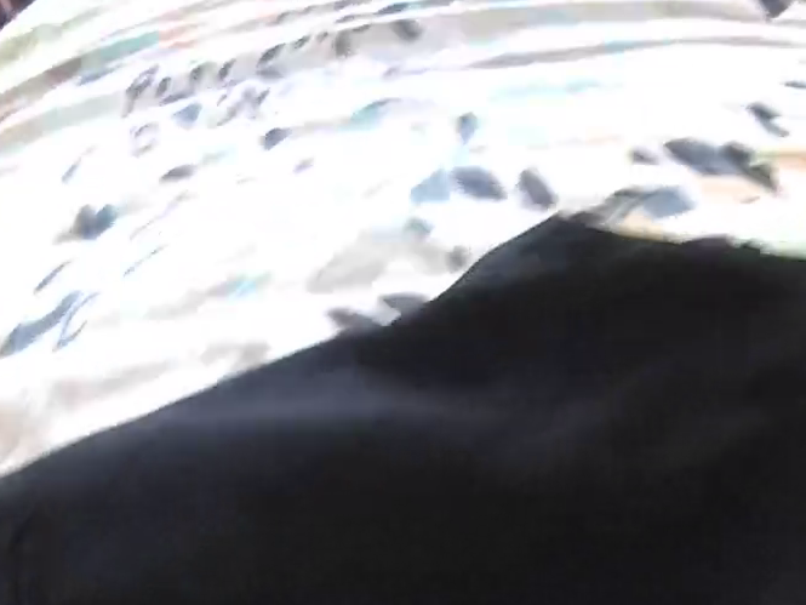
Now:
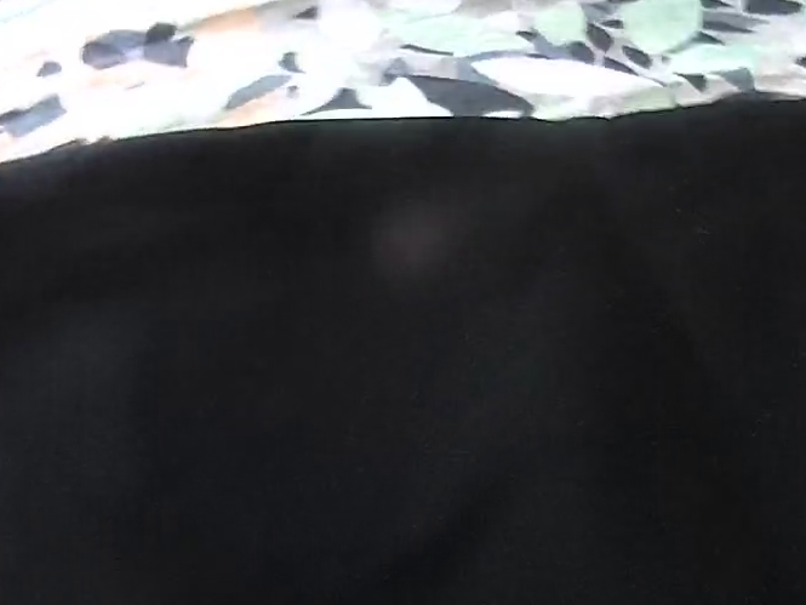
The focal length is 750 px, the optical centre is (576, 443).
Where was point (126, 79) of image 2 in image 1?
[736, 191]
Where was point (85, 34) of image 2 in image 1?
[657, 132]
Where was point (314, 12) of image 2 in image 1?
out of view
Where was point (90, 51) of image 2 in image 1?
[672, 151]
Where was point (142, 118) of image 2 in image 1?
[772, 232]
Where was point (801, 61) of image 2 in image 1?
out of view
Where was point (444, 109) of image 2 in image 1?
out of view
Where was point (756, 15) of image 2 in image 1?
out of view
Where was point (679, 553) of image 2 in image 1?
out of view
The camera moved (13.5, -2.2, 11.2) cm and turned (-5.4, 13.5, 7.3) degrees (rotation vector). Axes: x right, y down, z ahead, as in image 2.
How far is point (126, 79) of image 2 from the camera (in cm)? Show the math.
In image 1: (736, 191)
Lens distortion: too large to triangulate
Estimated depth ~ 20.2 cm
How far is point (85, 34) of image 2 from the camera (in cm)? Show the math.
In image 1: (657, 132)
Lens distortion: too large to triangulate
Estimated depth ~ 21.8 cm
